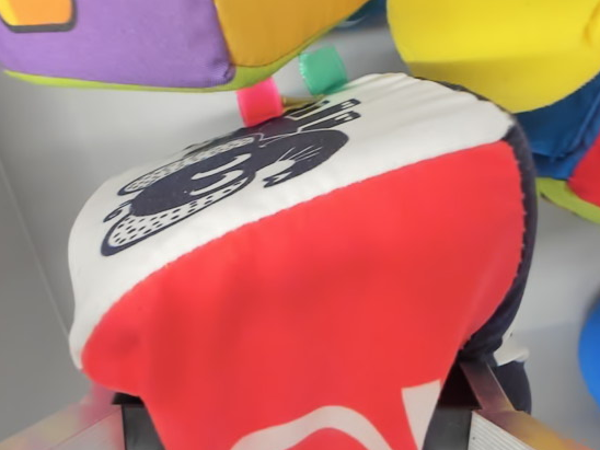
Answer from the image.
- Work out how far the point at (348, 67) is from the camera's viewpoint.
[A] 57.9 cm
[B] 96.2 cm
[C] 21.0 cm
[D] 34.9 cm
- C
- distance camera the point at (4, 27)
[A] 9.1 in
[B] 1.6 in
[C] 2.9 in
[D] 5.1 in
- D
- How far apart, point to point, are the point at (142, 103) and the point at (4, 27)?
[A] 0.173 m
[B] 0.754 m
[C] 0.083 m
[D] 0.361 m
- C
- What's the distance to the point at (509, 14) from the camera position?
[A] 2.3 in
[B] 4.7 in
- B
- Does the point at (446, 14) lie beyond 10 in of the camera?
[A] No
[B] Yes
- A
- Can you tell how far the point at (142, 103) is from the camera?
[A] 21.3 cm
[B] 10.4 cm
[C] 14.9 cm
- A
